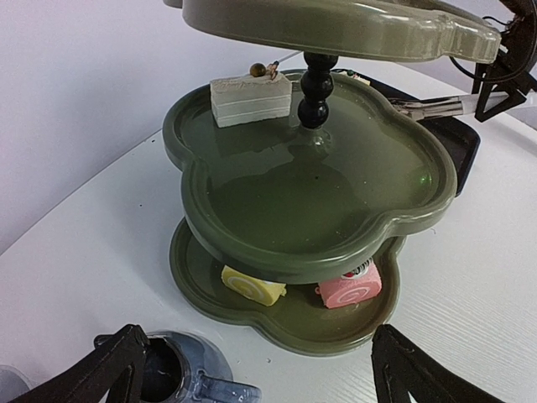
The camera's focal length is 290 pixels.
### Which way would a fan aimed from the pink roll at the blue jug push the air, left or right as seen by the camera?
left

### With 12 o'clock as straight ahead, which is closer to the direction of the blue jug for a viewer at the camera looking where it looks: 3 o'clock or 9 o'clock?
9 o'clock

